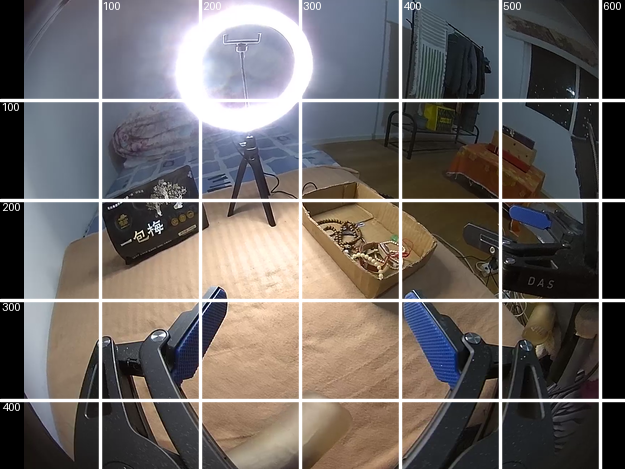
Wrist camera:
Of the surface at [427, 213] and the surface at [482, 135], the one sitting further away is the surface at [482, 135].
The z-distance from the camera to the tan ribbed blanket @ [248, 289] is 36.4 centimeters.
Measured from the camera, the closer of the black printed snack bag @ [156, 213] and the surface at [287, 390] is the surface at [287, 390].
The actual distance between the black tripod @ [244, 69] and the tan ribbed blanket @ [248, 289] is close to 40.8 centimeters.
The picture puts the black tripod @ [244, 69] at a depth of 32.9 centimeters.
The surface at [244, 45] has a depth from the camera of 28.9 centimeters.
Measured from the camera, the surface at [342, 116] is 188.5 centimeters away.
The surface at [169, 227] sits 41.4 centimeters from the camera.
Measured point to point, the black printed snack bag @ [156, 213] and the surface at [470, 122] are 286.4 centimeters apart.
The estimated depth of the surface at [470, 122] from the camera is 187.5 centimeters.
